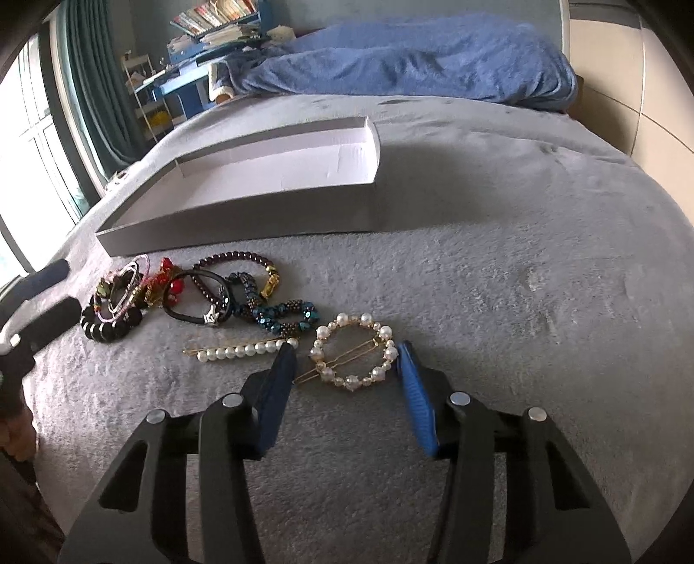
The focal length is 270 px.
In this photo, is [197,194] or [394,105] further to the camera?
[394,105]

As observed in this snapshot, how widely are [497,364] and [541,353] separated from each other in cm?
2.8

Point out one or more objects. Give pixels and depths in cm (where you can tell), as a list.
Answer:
- round pearl hair clip (354, 357): 11.9 cm
- dark bead bracelet (243, 269)
- teal beaded bracelet (286, 319)
- straight pearl clip (238, 349): 12.4 cm
- shallow grey tray (243, 216): 17.2 cm
- blue blanket (412, 57)

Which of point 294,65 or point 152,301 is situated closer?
point 152,301

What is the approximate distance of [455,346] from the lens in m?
0.116

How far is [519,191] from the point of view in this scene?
0.202 metres

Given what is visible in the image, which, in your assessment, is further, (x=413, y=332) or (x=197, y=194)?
(x=197, y=194)

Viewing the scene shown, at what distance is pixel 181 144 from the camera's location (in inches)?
19.74

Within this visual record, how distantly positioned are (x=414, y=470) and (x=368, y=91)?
0.961 meters

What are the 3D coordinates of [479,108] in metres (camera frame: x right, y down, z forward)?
(0.326, -0.424, 0.476)

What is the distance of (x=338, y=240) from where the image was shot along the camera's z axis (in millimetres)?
177

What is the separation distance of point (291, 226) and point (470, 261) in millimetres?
120

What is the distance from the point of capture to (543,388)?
9.1cm

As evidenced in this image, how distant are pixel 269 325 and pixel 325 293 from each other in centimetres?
3.6

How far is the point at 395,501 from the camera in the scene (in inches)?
2.88

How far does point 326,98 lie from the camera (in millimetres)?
643

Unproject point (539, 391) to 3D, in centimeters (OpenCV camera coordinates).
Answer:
(9.1, 4.9, 9.1)

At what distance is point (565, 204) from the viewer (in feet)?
0.602
